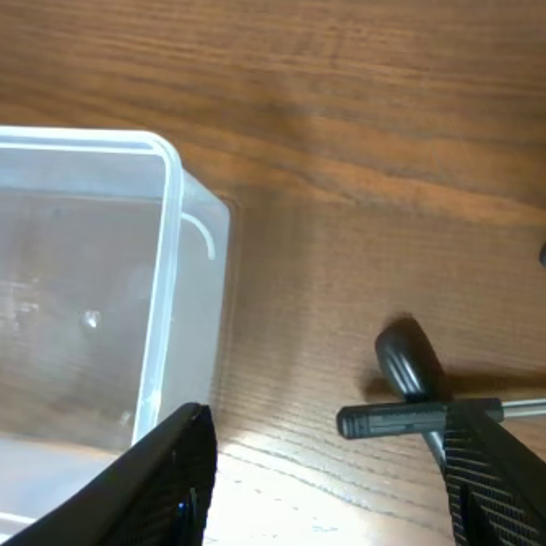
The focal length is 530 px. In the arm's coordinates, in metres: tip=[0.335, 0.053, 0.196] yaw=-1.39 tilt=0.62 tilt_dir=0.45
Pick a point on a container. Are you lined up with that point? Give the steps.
Container: pixel (17, 246)
Where the gripper would land if lowered vertically: (389, 377)
Offset right in the picture ≈ -0.248 m
Offset up in the picture ≈ 0.081 m
Picture right, in the arm's axes = (cos(yaw), sin(yaw)) = (cos(-1.39), sin(-1.39)) = (0.180, -0.984)
Picture up, in the arm's axes = (-sin(yaw), cos(yaw)) = (0.984, 0.180)
Move = offset right * picture right + offset up * picture up = -0.248 * (0.180, -0.984) + 0.081 * (0.984, 0.180) = (0.035, 0.259) m
Target = tip + move = (0.335, 0.053) + (0.035, 0.259) = (0.370, 0.312) m
Distance to move = sqrt(0.035^2 + 0.259^2) = 0.261 m
Lined up (within 0.02 m)? 0.261 >= 0.02, so no
